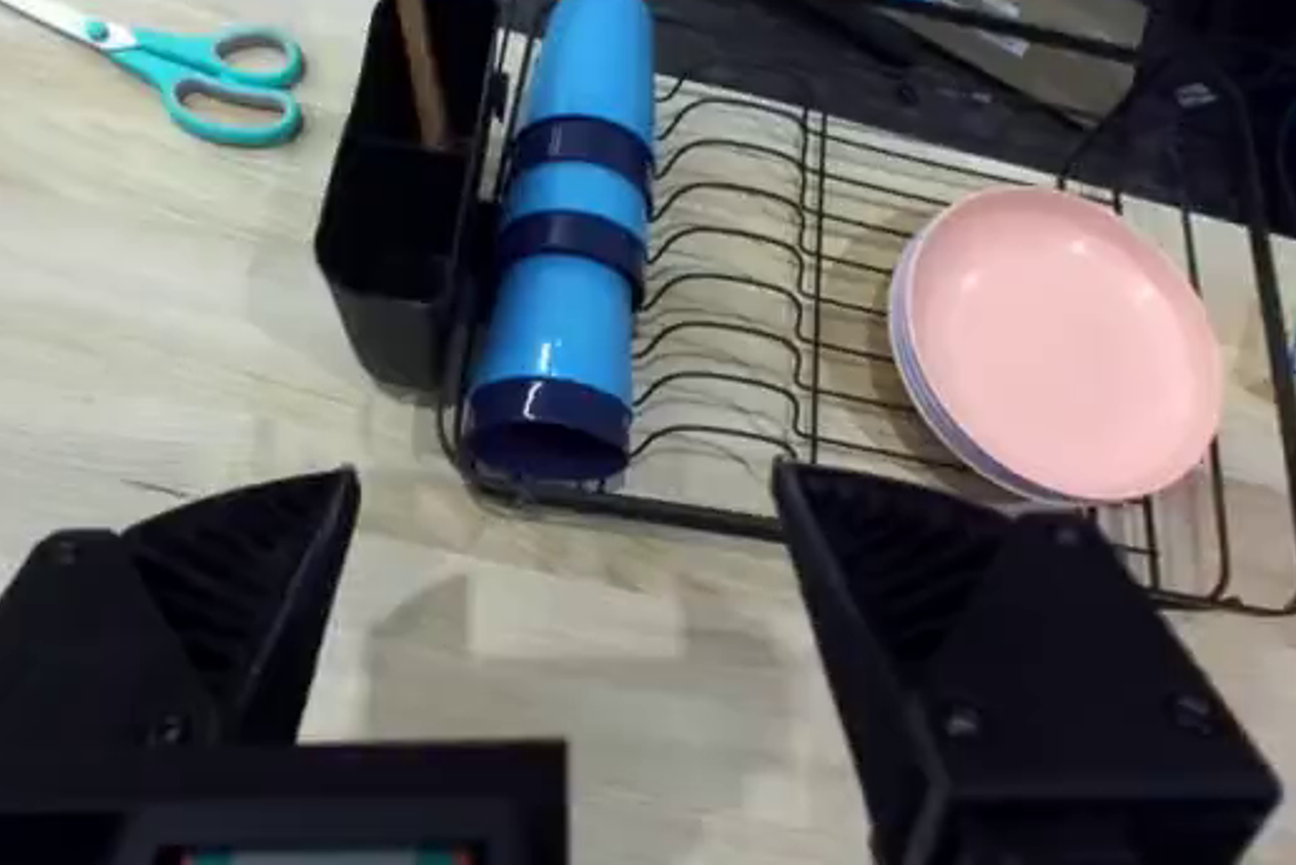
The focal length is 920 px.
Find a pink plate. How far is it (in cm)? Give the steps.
Location: (1056, 339)
Opposite edges: (913, 240), (1198, 462)
Size in pixels = √((1198 - 913)² + (462 - 240)²) = 361 px
True size ≈ 17.6 cm
Distance from the camera = focal length × true size / size in pixels = 920 × 17.6 / 361 = 44.9 cm
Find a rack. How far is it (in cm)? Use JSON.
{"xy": [815, 289], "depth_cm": 52.3}
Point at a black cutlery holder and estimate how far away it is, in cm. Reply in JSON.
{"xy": [397, 214], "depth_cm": 41.9}
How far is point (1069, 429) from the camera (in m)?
0.478
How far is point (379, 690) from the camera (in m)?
0.417
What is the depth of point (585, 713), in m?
0.428
